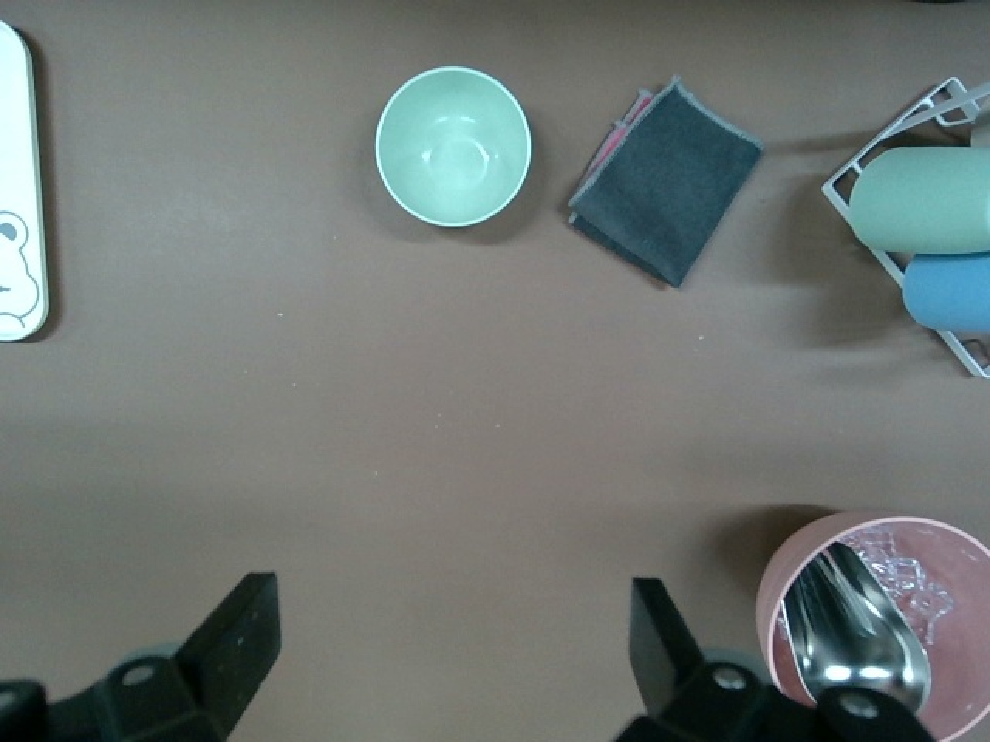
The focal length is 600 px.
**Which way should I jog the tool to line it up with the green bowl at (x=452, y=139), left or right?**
With the gripper as reference, the green bowl at (x=452, y=139) sits to the left.

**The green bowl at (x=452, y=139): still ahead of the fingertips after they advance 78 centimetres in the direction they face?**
no

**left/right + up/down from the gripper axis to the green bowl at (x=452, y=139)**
The sideways and vertical offset from the gripper's axis to the green bowl at (x=452, y=139) is 2.5 centimetres left and 21.5 centimetres up.

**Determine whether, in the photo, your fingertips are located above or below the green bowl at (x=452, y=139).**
In the photo, the fingertips are below the green bowl at (x=452, y=139).

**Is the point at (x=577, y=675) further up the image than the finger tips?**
No.

